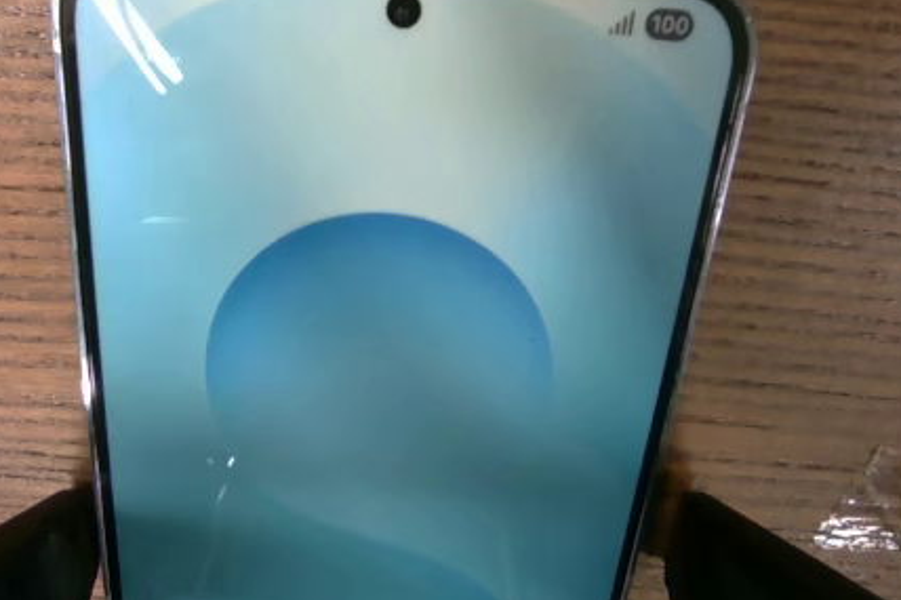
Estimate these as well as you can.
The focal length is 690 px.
gripper-frame up/down to the phone at pixel (398, 140) ... up 5.4 cm
